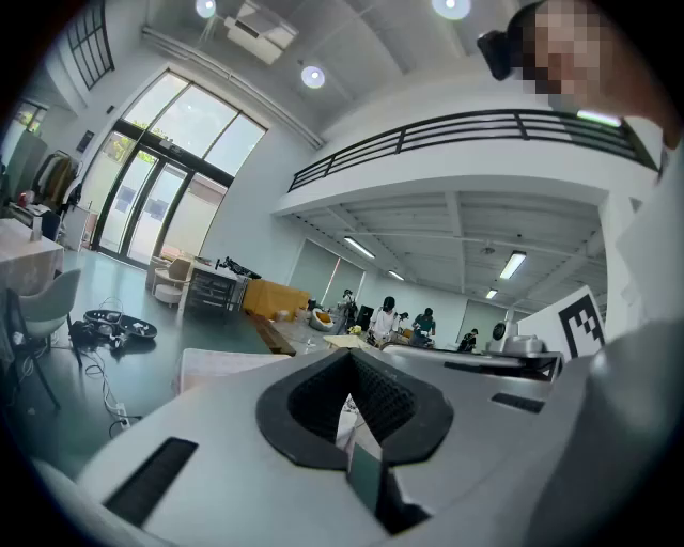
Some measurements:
Q1. Need depth of the table at (219, 368) from the camera. Use a full sentence.
A1. The table at (219, 368) lies at roughly 1.8 ft from the camera.

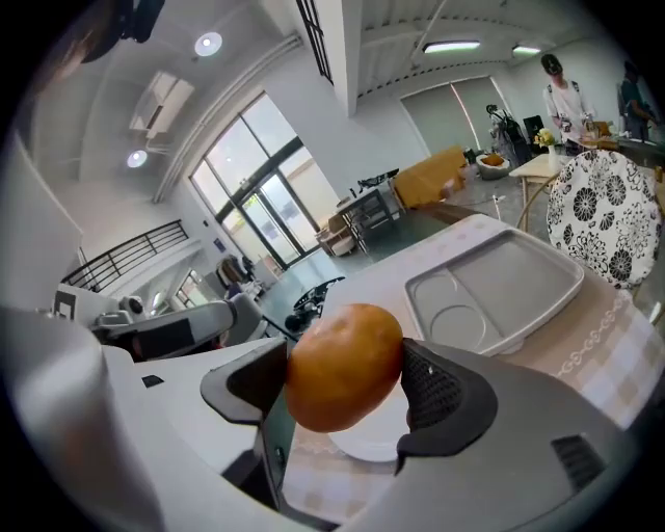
Q2. Need depth of point (390, 215) from the camera. Use a full sentence.
A2. Point (390, 215) lies at roughly 7.9 ft from the camera.

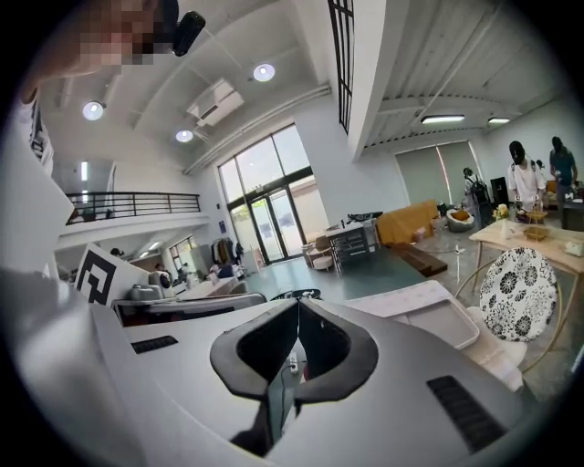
Q3. Need depth of point (200, 208) from the camera. Use a full sentence.
A3. Point (200, 208) lies at roughly 16.0 ft from the camera.

